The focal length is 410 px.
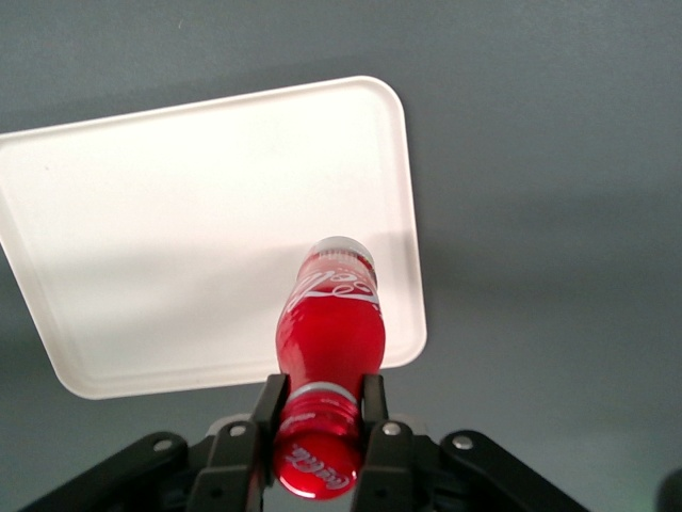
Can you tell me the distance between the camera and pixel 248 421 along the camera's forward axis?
116 millimetres

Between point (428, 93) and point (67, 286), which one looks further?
point (67, 286)

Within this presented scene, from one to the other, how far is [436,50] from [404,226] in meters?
0.148

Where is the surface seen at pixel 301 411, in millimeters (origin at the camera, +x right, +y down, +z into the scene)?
(-14, 48, 127)

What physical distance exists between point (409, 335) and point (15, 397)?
0.427 metres

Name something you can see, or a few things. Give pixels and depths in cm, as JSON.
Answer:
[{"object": "tray", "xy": [160, 213], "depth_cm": 37.4}, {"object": "coke bottle", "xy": [328, 341], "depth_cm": 16.4}]

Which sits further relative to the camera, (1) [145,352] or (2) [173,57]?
(1) [145,352]

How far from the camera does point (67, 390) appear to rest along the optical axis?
0.436 m

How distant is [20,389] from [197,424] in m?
0.191

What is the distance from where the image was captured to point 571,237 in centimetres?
37.6

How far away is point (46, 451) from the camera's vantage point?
0.461 metres

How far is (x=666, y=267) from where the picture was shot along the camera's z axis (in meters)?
0.383

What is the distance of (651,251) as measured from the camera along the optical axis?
0.378 meters

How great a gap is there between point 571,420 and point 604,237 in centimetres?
20.3

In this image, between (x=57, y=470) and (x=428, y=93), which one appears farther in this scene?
(x=57, y=470)

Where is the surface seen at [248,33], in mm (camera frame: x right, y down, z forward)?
(-79, -181, 330)

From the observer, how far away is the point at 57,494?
88 mm

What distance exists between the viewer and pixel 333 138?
352mm
